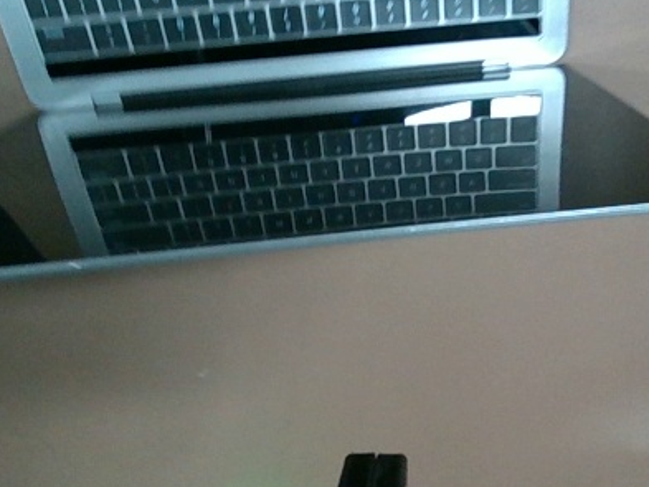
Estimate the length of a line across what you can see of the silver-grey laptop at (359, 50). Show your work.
Actual size ≈ 30.2 cm
Opposite edges: (12, 50), (563, 50)
Size in pixels = 563 - 12 = 551 px
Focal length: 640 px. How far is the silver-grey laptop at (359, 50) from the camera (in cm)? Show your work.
Distance from the camera = focal length · actual size / size in pixels = 640 · 30.2 / 551 = 35.1 cm
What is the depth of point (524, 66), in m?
0.37
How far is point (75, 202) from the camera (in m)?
0.26
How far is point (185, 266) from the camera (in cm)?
41.7
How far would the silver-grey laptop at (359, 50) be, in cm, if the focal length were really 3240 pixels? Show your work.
Distance from the camera = focal length · actual size / size in pixels = 3240 · 30.2 / 551 = 177.6 cm
